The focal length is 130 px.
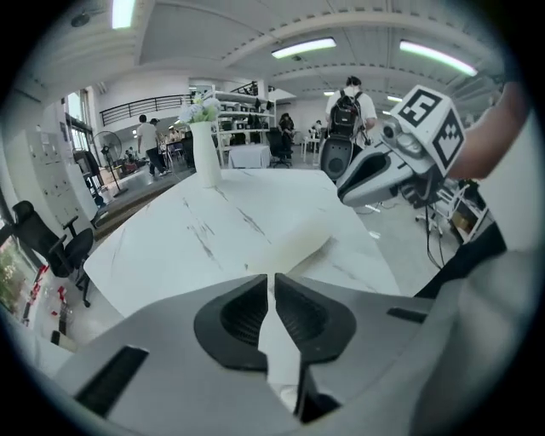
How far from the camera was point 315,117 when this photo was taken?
3918 mm

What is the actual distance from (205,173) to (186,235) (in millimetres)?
280

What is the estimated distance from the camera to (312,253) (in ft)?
0.700

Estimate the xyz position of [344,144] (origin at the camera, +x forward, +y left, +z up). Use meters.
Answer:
(1.139, -0.777, 0.734)

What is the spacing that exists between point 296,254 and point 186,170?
3.541 metres

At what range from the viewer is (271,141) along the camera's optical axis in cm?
325.8

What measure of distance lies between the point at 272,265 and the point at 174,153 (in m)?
4.531

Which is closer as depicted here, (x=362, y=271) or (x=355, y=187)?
(x=355, y=187)

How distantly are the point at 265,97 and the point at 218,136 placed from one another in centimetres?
242.9

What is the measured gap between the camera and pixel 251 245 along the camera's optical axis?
0.237 m

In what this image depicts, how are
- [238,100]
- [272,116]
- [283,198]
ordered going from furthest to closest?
[272,116], [238,100], [283,198]

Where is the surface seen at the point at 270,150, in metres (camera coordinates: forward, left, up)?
(3.362, -0.001, 1.786)

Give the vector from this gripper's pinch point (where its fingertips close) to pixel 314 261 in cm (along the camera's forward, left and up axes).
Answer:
(9.5, -6.8, -2.8)

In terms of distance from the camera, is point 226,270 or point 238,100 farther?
point 238,100

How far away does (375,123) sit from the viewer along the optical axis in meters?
0.937

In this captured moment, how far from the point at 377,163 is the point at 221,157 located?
3066 mm

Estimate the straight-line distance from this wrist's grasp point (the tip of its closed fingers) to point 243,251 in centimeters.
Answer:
12.9

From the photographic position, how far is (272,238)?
0.252 m

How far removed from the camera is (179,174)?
2626 millimetres

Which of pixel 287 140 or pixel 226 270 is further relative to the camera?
pixel 287 140

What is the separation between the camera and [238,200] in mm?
379

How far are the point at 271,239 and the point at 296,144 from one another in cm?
525.8

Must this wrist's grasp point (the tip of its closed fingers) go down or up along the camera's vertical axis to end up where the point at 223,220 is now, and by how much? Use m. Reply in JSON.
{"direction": "up", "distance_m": 0.037}

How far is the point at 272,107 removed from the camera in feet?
10.498

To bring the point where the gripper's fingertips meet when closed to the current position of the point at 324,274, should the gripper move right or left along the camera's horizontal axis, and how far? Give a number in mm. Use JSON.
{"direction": "right", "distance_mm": 77}

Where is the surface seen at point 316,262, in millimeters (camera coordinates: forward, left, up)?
(203, -78, -83)

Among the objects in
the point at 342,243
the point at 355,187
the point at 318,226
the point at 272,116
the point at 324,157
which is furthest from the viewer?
the point at 272,116
